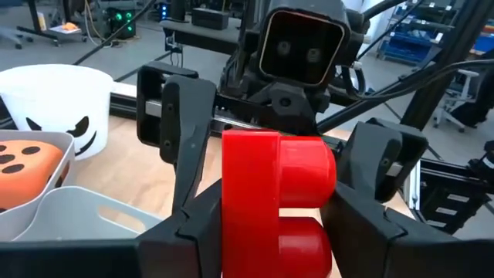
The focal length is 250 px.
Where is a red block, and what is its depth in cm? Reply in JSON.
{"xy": [271, 202], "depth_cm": 8.2}
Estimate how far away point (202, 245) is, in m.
0.06
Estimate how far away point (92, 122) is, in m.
0.39
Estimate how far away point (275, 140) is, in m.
0.08
